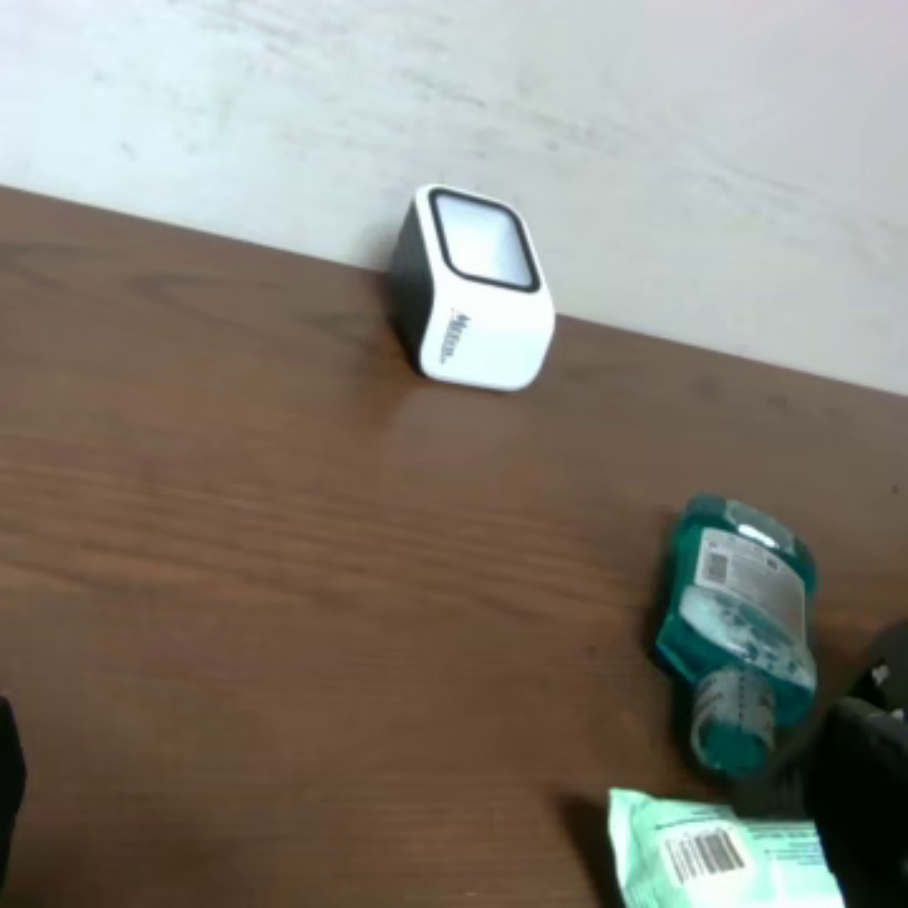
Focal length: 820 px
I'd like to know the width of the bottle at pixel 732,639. The real width of the bottle at pixel 732,639 is roughly 2.7 inches.
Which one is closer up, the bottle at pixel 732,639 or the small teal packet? Between the small teal packet and the bottle at pixel 732,639, the nearer to the camera turns out to be the small teal packet.
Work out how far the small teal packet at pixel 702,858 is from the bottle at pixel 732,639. The Euclidean distance from the small teal packet at pixel 702,858 to the bottle at pixel 732,639 measures 4.3 inches.
